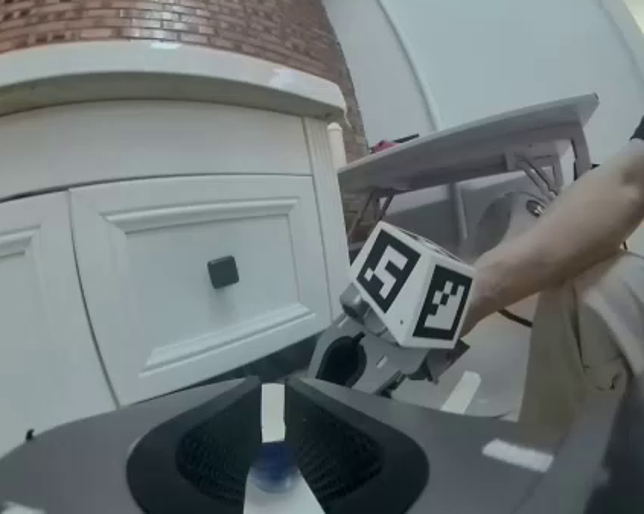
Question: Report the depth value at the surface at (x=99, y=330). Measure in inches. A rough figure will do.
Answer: 6 inches

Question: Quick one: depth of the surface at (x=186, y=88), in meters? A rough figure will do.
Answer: 0.19 meters

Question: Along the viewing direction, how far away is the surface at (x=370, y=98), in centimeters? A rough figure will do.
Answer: 120 centimeters

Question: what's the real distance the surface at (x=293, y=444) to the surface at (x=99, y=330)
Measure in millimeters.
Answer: 199 millimeters

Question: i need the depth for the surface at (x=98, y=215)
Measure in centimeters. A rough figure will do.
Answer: 15 centimeters

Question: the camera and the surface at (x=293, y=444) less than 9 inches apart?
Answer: Yes

